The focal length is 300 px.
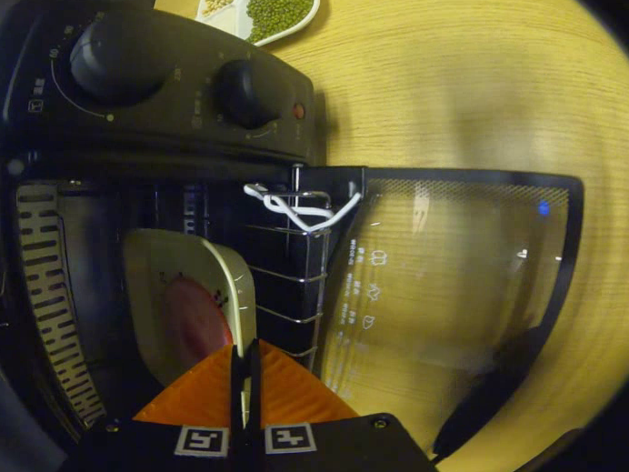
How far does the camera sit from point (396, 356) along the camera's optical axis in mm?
198

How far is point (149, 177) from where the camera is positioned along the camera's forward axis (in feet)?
0.323

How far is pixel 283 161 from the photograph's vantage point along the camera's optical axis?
0.521 feet

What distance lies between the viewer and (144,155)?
3.60 inches

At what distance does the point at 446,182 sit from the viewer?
0.535 ft

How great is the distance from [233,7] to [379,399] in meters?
0.424

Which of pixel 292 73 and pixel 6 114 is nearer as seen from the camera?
pixel 6 114

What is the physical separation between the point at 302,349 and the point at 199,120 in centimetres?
16.3

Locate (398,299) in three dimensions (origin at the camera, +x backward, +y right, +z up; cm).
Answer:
(-19.3, 6.0, -4.9)

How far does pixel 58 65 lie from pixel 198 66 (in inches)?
2.39

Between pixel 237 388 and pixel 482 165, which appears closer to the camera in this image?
pixel 237 388

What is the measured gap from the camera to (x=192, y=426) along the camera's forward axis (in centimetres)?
6.6

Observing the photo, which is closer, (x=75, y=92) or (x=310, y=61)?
(x=75, y=92)

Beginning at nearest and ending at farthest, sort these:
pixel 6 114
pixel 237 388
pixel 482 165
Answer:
pixel 6 114, pixel 237 388, pixel 482 165

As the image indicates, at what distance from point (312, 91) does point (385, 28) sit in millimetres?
82

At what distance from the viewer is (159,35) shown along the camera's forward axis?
0.243 feet

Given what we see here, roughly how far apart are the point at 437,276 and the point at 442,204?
0.050 metres

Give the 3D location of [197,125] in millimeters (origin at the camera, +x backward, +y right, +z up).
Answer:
(-104, -45, 52)

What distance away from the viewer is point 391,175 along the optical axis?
0.181m

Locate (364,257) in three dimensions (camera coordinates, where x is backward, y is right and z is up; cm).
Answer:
(-20.1, 3.6, -1.7)

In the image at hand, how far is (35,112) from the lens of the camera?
1.90 inches

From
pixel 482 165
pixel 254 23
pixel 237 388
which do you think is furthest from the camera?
pixel 254 23

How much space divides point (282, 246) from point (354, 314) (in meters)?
0.089
